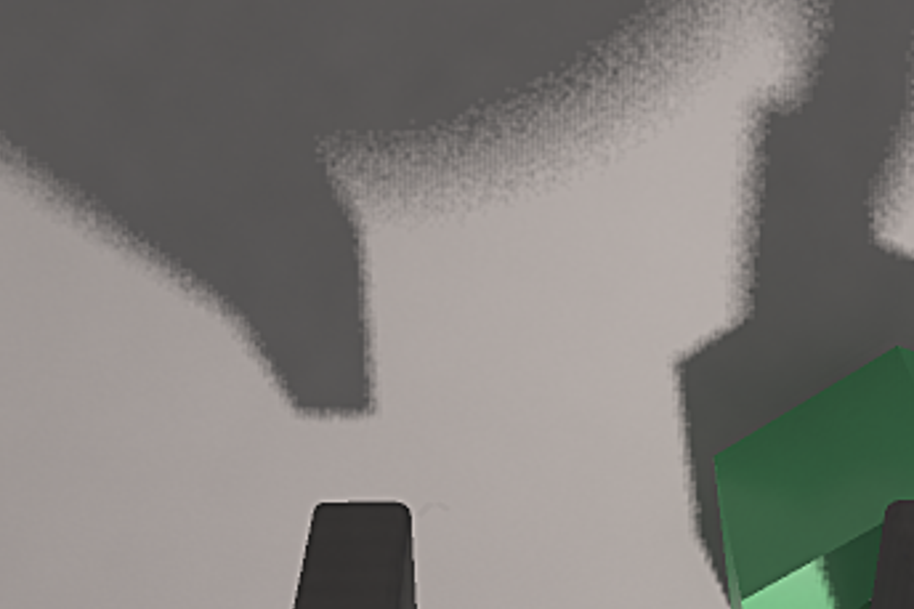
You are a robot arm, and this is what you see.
How far sideways must you move the gripper to be aligned with point column 240, row 517? Roughly is fine. Tell me briefly. Best guess: 4 cm to the left.
Point column 240, row 517 — how far ahead of the fingertips along the approach axis? Roughly is fine. Tell me briefly. Estimated 2 cm.
Under 5 cm from my fingertips to point column 575, row 541? (Y/N) Y
